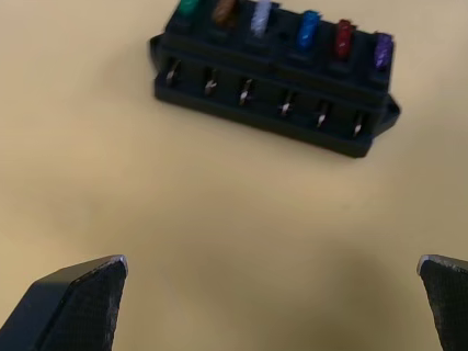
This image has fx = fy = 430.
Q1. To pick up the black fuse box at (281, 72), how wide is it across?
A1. 4.7 centimeters

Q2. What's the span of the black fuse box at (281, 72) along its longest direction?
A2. 9.9 centimeters

